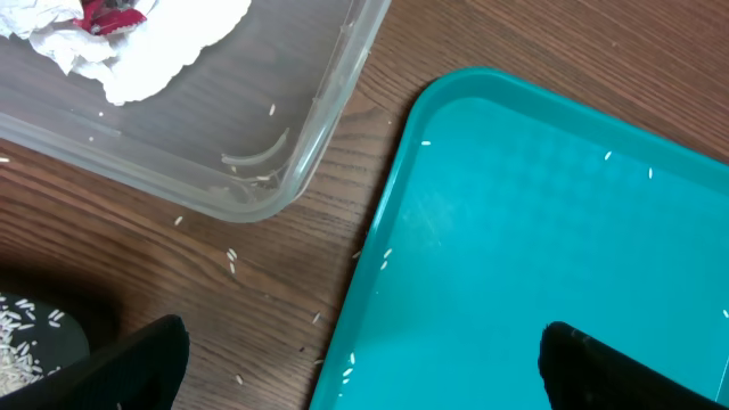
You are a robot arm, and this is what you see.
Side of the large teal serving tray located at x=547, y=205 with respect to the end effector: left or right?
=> right
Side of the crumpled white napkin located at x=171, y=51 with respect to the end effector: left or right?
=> left
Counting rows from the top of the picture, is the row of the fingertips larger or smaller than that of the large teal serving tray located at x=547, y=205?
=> larger
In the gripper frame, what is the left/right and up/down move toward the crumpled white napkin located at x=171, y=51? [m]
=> 0.104 m left; 0.060 m up
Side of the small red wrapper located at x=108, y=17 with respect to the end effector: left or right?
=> left
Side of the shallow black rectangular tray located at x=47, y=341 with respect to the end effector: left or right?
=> left
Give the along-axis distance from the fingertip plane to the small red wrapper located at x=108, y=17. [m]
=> ~0.134 m
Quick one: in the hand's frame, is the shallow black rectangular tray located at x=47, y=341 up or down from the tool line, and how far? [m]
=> 0.081 m down
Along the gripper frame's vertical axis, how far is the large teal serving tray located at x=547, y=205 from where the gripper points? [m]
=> 0.037 m down
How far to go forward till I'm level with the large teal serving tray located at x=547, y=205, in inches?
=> ~6.1 in
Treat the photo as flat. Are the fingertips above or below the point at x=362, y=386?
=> above
